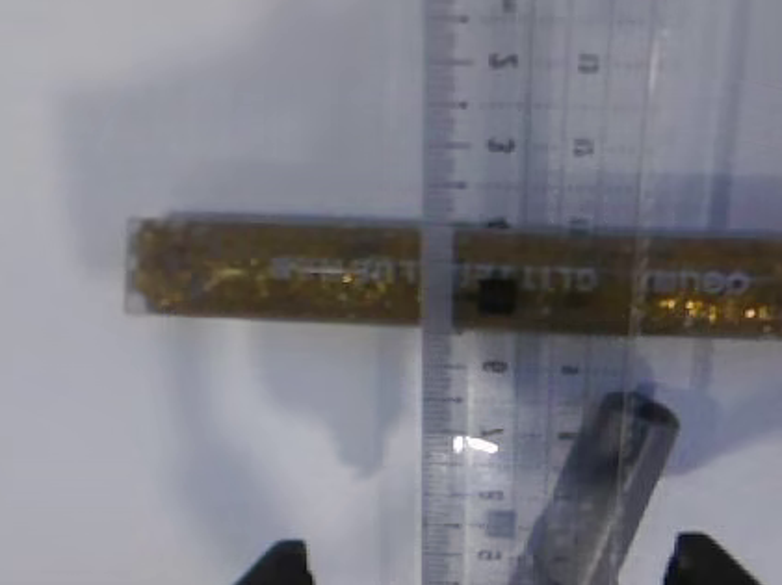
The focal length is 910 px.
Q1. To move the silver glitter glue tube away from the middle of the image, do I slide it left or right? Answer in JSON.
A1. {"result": "right"}

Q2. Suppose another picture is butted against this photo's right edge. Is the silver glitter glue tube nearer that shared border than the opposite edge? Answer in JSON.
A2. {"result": "yes"}

